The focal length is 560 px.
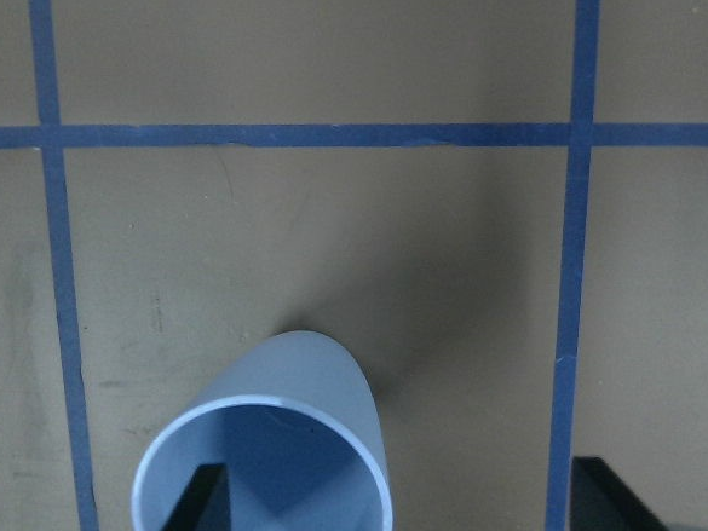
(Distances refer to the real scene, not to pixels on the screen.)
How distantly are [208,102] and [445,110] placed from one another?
103 millimetres

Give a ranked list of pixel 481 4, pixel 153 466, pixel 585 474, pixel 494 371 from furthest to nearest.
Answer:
pixel 494 371 > pixel 481 4 > pixel 153 466 > pixel 585 474

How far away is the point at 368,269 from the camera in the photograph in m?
0.258

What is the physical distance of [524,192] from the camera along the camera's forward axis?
24.8cm

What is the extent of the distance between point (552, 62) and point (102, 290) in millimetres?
227

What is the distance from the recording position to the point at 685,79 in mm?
236

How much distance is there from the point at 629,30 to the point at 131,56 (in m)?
0.212

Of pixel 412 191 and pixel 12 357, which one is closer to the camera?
pixel 412 191

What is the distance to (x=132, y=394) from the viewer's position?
27.5cm

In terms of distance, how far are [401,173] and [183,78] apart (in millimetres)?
104

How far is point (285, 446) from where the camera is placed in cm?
26.0

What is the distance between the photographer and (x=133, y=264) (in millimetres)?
263

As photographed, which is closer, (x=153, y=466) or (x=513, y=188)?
(x=153, y=466)

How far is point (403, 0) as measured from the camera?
0.236 m

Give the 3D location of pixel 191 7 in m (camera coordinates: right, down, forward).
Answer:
(-0.069, -0.110, 0.241)

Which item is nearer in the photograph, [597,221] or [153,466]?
[153,466]

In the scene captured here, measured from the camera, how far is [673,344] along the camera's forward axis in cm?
25.8

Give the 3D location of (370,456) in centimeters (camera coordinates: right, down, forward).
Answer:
(0.5, 5.5, 16.1)

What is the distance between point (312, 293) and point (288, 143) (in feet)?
0.225

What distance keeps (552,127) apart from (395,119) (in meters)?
0.068

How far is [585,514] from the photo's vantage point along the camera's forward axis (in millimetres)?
135

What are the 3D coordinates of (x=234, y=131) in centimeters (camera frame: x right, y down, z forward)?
(-5.3, -5.9, 24.9)

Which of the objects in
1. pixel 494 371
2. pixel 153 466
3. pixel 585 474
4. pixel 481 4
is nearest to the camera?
pixel 585 474
